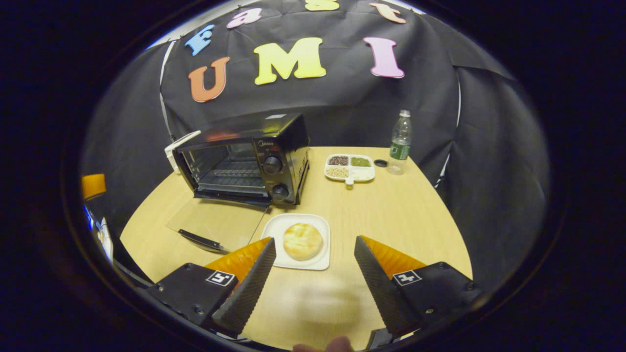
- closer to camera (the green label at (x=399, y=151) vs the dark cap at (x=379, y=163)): the green label
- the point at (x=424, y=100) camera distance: 52.9 cm
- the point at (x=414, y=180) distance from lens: 40.5 cm
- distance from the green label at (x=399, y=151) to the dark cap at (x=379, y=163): 11.5 cm
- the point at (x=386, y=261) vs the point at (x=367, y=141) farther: the point at (x=367, y=141)
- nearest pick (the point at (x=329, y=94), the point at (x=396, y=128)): the point at (x=396, y=128)
